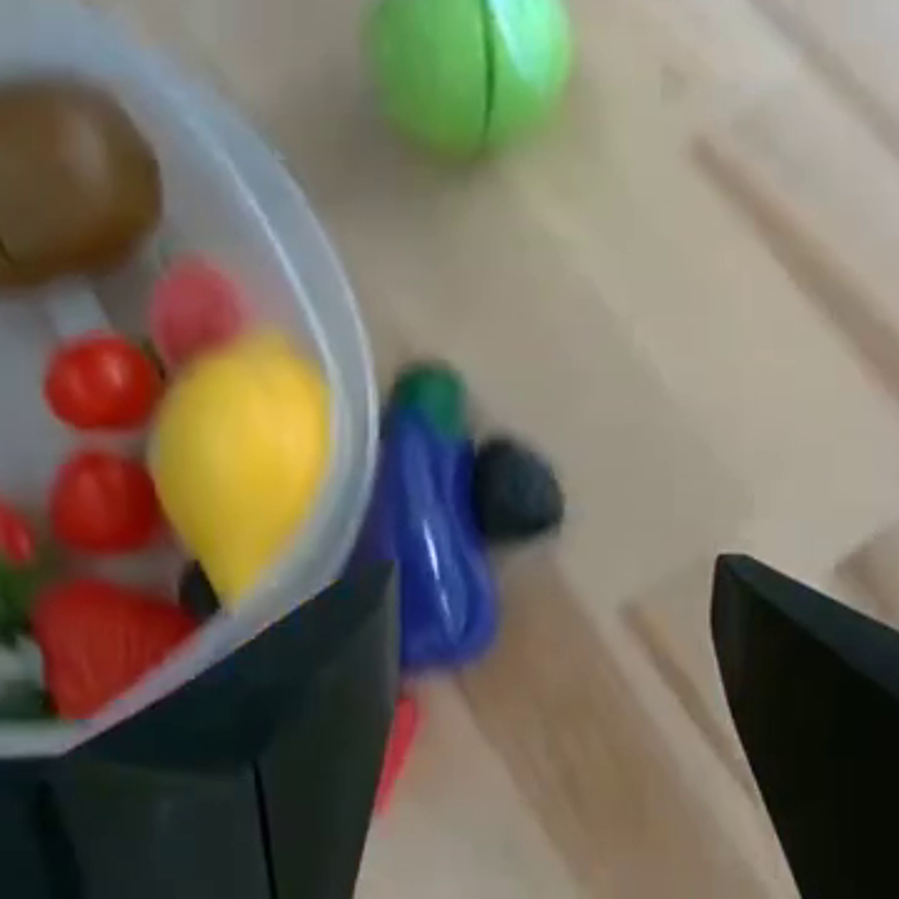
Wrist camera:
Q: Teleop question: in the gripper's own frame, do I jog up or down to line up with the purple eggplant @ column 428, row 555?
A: down
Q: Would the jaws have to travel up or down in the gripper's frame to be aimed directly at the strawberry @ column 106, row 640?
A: down
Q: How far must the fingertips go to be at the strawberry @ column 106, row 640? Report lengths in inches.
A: 4.6 in
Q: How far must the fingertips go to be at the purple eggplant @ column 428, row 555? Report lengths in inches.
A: 3.0 in
